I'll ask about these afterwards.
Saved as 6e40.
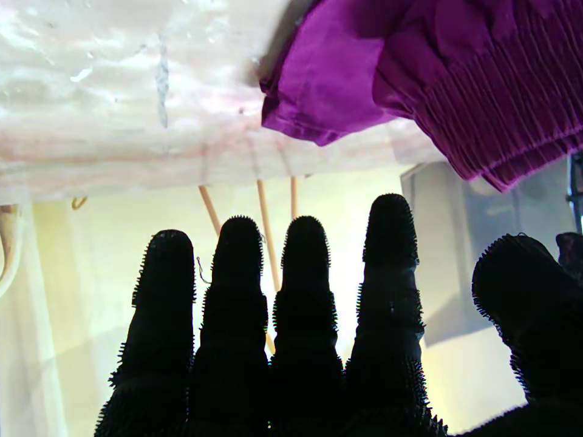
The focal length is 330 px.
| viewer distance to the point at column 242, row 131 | 12 inches |
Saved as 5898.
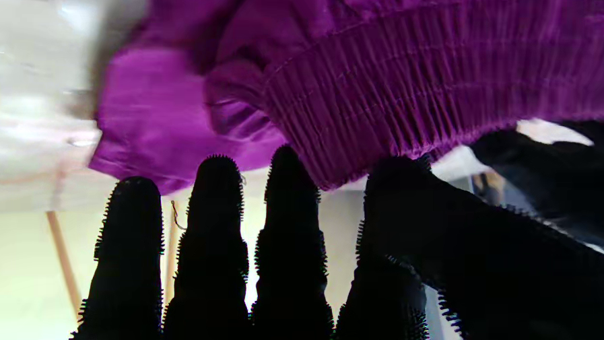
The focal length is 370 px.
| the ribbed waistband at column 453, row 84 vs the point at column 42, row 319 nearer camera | the ribbed waistband at column 453, row 84 |
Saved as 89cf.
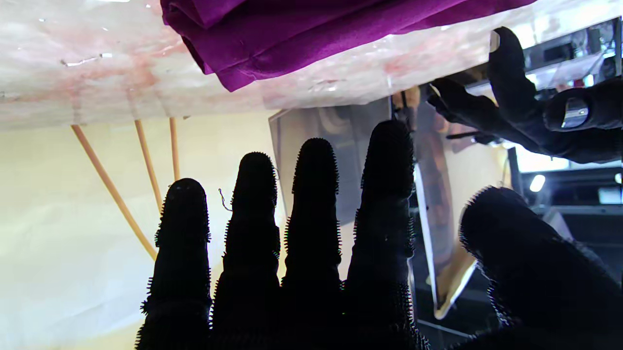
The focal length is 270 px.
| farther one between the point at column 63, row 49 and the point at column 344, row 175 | the point at column 344, row 175 |
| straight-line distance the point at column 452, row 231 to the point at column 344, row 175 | 46 inches |
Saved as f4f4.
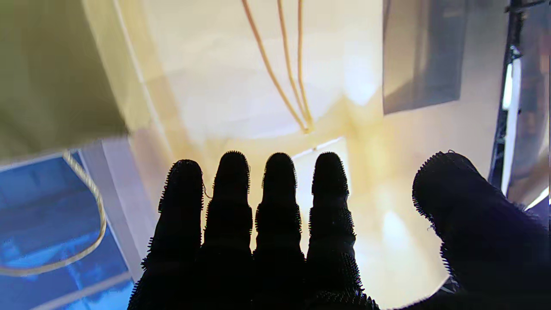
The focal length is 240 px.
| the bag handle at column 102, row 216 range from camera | 14 inches |
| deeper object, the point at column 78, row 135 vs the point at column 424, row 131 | the point at column 424, row 131 |
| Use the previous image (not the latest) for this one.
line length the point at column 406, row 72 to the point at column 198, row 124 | 18 inches |
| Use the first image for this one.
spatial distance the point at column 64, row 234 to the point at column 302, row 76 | 17 inches |
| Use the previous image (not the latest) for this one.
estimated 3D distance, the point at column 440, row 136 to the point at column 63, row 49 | 71 inches |
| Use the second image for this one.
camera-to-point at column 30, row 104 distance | 7 inches |
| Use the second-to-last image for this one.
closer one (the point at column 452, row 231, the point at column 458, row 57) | the point at column 458, row 57 |
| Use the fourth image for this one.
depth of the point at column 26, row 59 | 13 inches |
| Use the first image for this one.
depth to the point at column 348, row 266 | 25 inches |
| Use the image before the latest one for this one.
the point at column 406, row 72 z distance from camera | 23 inches |
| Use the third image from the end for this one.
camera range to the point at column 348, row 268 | 29 inches |
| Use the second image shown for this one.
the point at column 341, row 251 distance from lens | 29 inches |
